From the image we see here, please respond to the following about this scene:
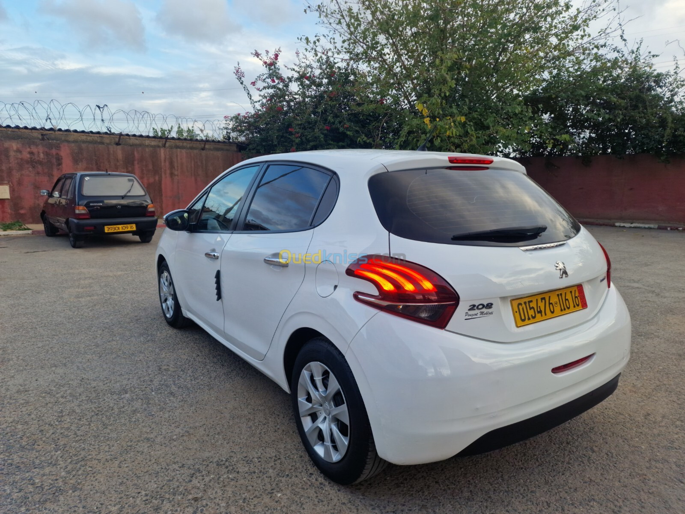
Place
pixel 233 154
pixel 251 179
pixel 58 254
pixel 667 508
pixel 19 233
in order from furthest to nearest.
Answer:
1. pixel 233 154
2. pixel 19 233
3. pixel 58 254
4. pixel 251 179
5. pixel 667 508

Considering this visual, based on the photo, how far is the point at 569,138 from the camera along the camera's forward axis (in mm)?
12039

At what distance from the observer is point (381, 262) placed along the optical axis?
6.68 feet

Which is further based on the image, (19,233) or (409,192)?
(19,233)

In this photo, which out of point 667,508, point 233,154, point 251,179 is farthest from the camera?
point 233,154

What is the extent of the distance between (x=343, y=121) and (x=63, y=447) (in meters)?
14.1

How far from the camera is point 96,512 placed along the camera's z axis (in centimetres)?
209

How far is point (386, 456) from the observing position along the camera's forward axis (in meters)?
1.97

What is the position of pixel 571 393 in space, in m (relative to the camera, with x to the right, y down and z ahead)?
(1.04, 0.62, 2.14)

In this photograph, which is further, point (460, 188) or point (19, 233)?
point (19, 233)

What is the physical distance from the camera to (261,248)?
2795mm

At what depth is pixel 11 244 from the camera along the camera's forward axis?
10602 mm

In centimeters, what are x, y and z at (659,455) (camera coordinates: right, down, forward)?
(165, 104, 246)

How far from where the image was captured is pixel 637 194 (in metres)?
14.8

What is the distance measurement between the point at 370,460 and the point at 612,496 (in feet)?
3.70

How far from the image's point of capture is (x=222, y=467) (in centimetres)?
241

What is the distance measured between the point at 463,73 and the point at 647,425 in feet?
36.0

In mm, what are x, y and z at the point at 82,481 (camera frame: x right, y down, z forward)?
(-1267, 1094, 2299)

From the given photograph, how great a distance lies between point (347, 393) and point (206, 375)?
1.82m

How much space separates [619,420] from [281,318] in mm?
2097

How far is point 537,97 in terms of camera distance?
14969mm

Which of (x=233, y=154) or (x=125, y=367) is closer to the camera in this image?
(x=125, y=367)

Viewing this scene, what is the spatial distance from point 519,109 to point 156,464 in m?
11.6
